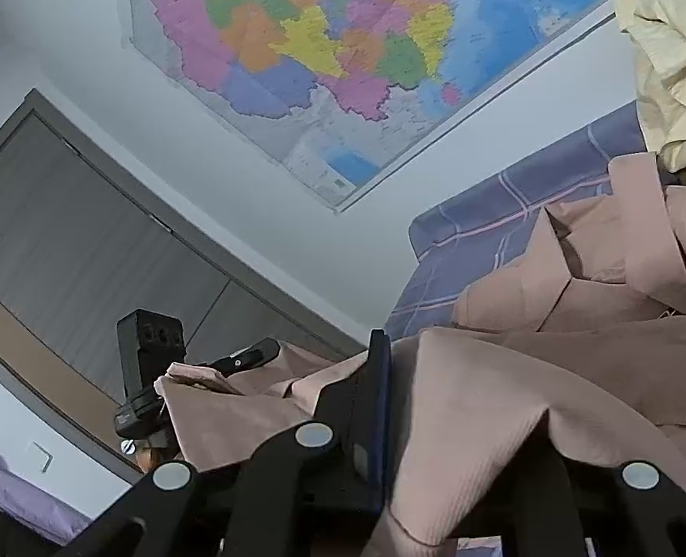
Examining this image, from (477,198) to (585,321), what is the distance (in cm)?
35.9

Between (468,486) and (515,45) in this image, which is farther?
(515,45)

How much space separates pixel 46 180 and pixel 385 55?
59.36 inches

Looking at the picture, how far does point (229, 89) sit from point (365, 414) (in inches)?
33.63

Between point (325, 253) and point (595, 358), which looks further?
point (325, 253)

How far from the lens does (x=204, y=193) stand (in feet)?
4.774

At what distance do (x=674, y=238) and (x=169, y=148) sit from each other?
1309 mm

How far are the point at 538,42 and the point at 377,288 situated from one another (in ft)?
3.118

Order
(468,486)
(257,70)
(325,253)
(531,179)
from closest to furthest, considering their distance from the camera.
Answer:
(468,486), (531,179), (257,70), (325,253)

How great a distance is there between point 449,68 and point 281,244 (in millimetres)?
1003

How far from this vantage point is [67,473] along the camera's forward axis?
1385 mm

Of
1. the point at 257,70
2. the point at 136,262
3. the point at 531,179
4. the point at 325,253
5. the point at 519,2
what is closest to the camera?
the point at 519,2

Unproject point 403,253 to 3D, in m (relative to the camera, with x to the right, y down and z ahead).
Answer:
(0.134, -0.056, 1.012)

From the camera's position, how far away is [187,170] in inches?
52.90

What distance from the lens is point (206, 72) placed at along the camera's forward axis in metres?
0.804

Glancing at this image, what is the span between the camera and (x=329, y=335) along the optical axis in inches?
69.65

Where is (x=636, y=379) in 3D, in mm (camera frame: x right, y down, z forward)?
(180, 68, 243)

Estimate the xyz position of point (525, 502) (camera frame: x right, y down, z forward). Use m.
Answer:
(0.027, 0.036, 0.062)

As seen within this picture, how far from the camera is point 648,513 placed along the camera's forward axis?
0.054 metres

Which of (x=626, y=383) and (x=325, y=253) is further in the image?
(x=325, y=253)

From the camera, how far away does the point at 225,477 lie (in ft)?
0.259

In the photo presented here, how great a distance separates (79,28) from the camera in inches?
36.66

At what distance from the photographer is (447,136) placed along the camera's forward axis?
613mm
